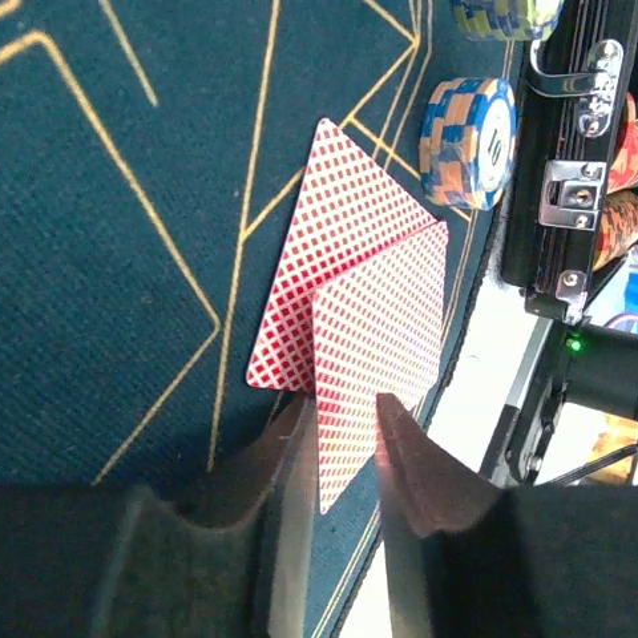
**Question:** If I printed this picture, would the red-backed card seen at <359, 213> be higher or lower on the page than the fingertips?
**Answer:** Higher.

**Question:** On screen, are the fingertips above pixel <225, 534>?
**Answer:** Yes.

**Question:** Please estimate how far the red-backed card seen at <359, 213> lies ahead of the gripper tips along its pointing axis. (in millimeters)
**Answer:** About 37 mm.

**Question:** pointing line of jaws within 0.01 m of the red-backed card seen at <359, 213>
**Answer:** no

